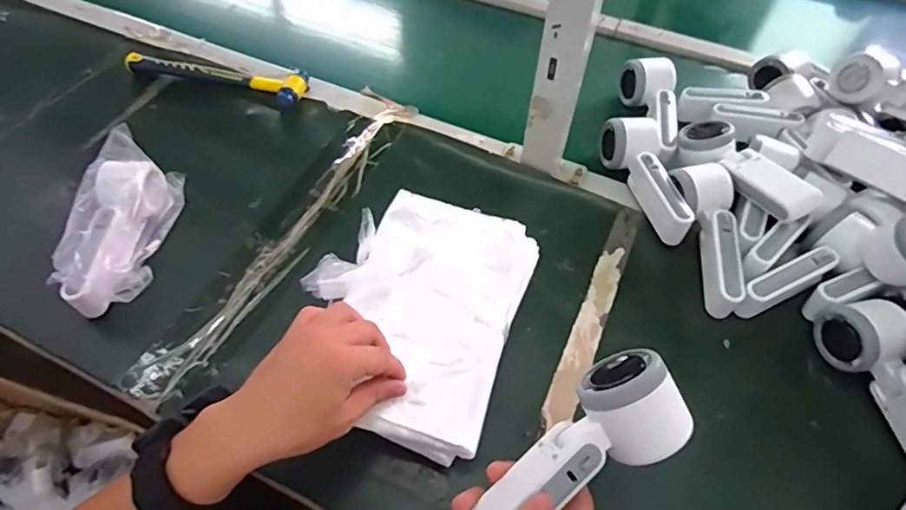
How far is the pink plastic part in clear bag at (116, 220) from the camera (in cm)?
52.3
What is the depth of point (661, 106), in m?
0.623
